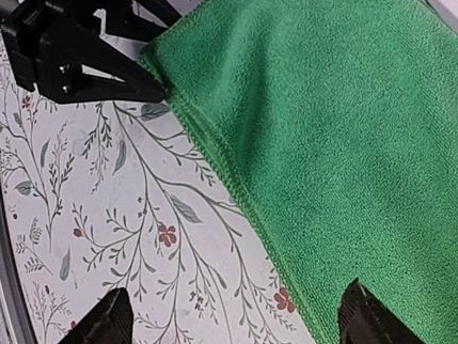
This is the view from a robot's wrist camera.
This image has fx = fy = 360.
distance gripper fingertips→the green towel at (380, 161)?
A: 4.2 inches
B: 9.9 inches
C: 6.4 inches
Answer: A
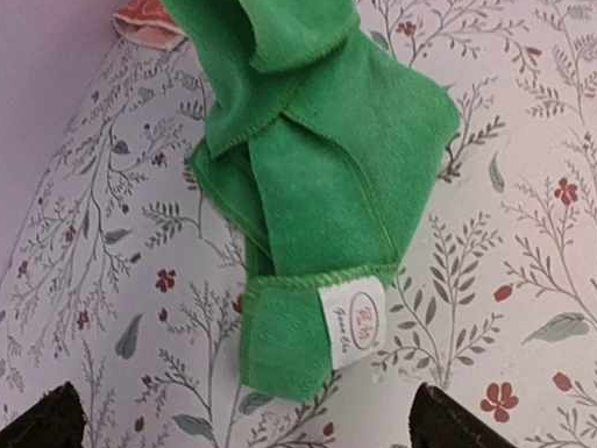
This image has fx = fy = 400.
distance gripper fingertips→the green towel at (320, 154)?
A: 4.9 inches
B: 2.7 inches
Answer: A
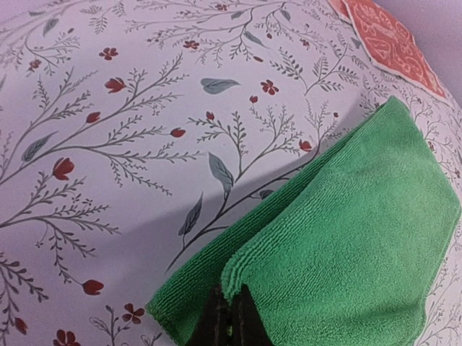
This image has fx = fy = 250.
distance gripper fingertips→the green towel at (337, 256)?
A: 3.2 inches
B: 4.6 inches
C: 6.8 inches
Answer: A
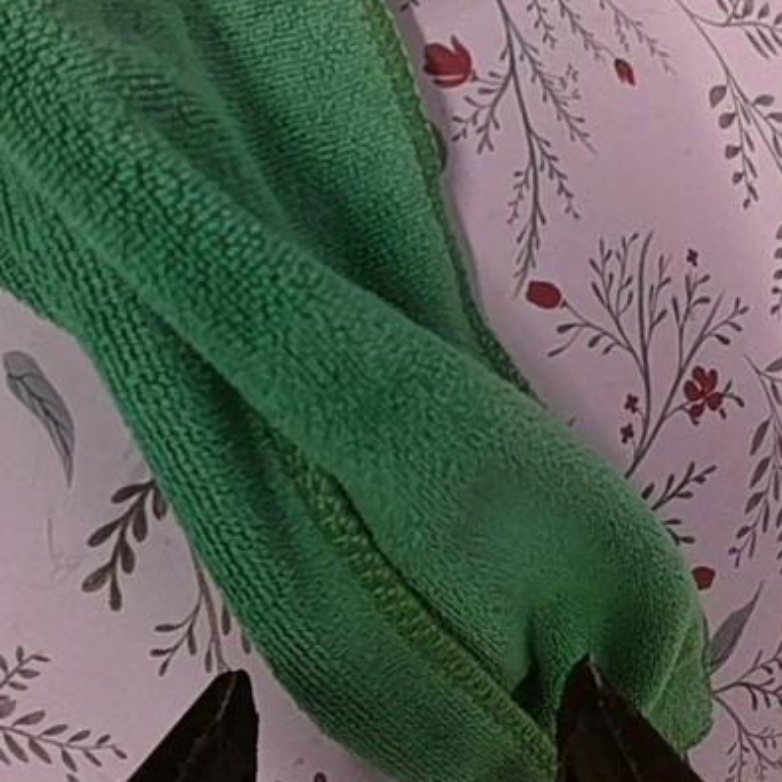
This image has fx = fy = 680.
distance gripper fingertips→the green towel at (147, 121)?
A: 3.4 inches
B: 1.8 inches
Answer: A
